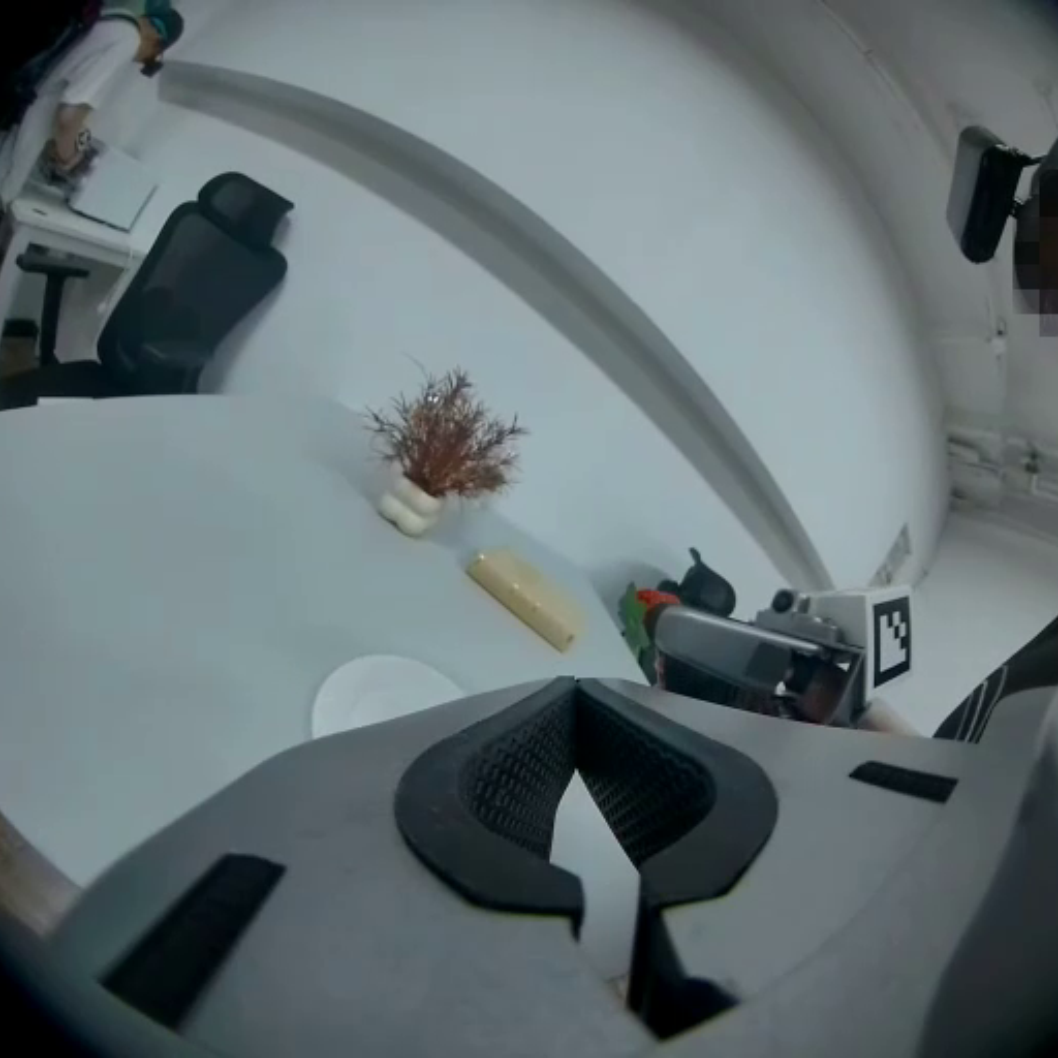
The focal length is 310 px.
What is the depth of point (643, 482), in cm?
107.9
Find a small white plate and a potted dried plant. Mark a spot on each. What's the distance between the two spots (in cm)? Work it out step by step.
Small white plate: at (375, 689), depth ≈ 21.9 cm
Potted dried plant: at (443, 443), depth ≈ 43.4 cm
Difference in the image plane ≈ 26.0 cm
Depth difference = 43.4 - 21.9 = 21.5 cm
Straight-line distance = sqrt(difference in the image plane^2 + depth difference^2) = sqrt(26.0^2 + 21.5^2) = 33.7 cm
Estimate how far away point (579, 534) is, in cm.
108.7
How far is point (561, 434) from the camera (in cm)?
96.2
